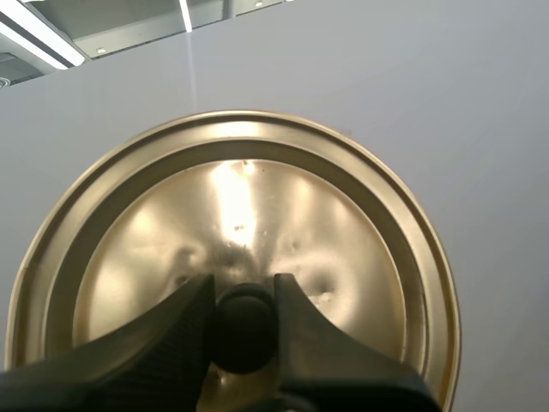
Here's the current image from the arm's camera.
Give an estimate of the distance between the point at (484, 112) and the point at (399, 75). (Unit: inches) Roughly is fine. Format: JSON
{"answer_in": 4}
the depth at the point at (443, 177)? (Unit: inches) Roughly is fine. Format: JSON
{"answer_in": 12}
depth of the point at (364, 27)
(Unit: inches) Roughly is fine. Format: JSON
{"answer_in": 14}
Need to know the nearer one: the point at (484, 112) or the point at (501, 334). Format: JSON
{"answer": "point at (501, 334)"}
